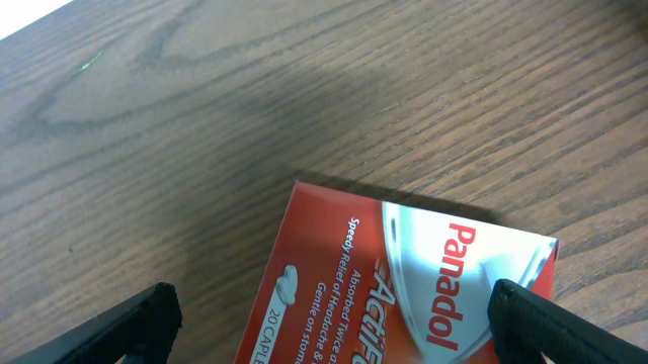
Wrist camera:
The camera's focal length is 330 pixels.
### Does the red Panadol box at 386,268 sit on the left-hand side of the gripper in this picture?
nope

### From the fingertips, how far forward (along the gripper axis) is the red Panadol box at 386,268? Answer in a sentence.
Along the gripper's pointing direction, the red Panadol box at 386,268 lies ahead of the fingertips by 1.0 cm.

